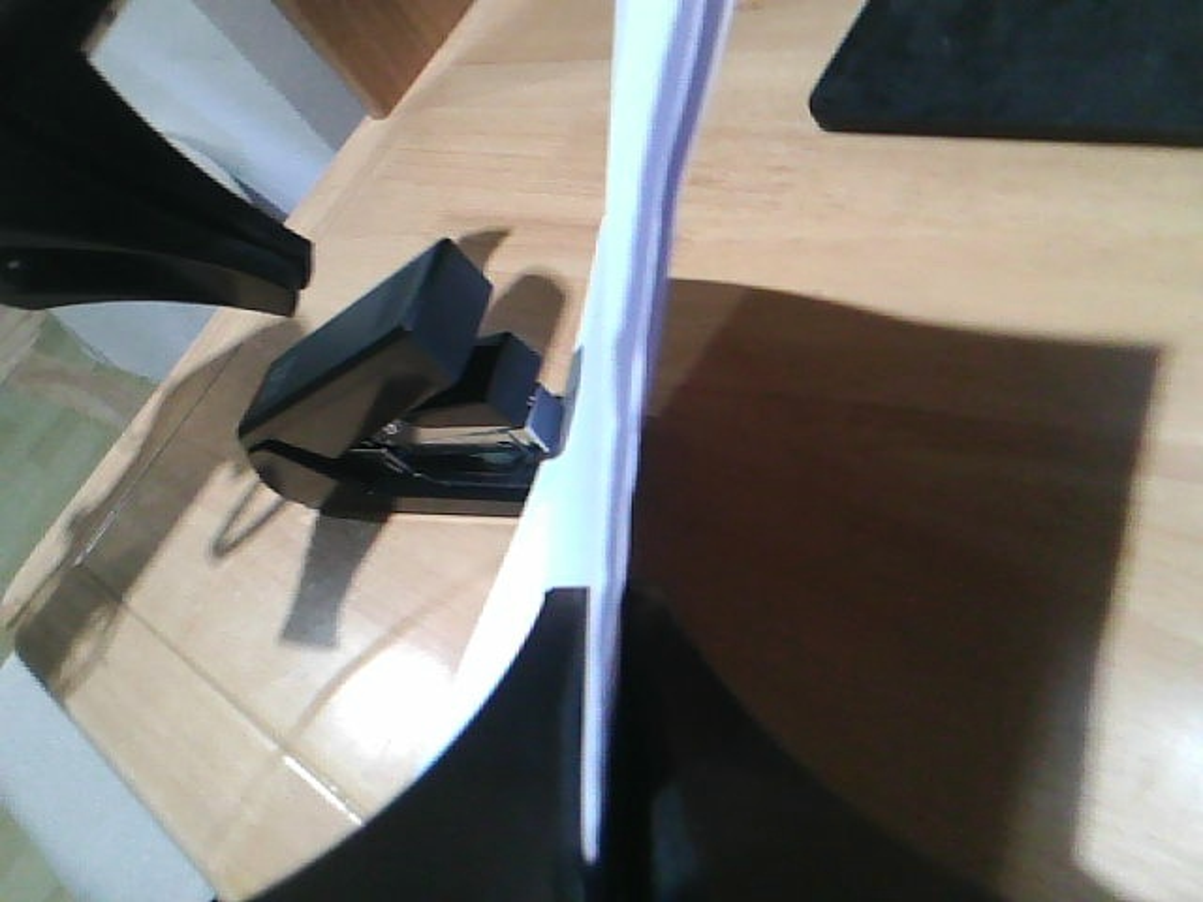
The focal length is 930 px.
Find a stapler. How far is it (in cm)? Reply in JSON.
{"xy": [390, 412], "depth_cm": 25.4}
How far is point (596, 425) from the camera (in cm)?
12.2
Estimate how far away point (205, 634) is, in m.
0.34
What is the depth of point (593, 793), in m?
0.09
